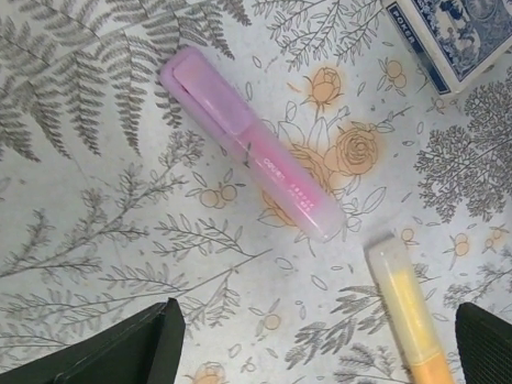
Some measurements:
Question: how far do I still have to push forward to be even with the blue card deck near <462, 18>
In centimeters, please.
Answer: It's 18.6 centimeters.

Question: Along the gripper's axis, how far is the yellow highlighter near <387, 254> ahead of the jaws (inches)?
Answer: 3.7 inches in the pointing direction.

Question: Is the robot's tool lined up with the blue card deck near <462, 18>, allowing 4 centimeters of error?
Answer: No.

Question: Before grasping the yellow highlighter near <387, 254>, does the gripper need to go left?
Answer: No.

